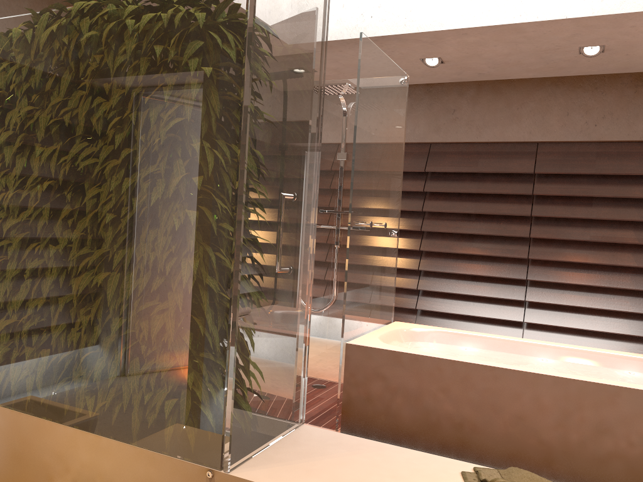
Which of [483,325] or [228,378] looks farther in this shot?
[483,325]

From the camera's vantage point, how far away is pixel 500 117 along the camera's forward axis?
510cm

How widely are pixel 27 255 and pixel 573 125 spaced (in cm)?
463

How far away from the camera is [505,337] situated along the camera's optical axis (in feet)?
11.5

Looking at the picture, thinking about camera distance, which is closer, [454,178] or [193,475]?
[193,475]

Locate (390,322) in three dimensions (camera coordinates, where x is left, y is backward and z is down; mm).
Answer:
(-478, -3834, 560)

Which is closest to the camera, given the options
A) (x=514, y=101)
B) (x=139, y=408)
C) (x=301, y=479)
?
(x=301, y=479)

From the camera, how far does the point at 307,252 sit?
4.70 feet

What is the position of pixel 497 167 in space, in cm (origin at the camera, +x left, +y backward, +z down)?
(-159, -506, -66)

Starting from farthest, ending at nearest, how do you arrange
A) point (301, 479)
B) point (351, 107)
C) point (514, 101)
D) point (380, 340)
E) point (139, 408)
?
1. point (514, 101)
2. point (351, 107)
3. point (380, 340)
4. point (139, 408)
5. point (301, 479)

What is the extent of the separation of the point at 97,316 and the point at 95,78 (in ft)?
1.87

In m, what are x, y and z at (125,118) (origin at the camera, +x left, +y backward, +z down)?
(0.45, -1.29, -0.28)

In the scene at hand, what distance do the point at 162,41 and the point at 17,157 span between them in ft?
1.75

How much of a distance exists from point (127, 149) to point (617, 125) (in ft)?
15.0

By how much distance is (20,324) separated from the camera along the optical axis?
1.45 metres

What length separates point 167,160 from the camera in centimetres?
124

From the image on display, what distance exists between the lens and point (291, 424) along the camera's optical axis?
1.42m

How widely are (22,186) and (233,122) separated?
2.17 feet

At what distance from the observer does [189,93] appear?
1.21 m

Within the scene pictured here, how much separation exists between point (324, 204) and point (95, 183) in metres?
2.82

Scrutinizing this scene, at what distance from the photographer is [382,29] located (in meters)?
3.93

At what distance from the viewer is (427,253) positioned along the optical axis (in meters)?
5.41
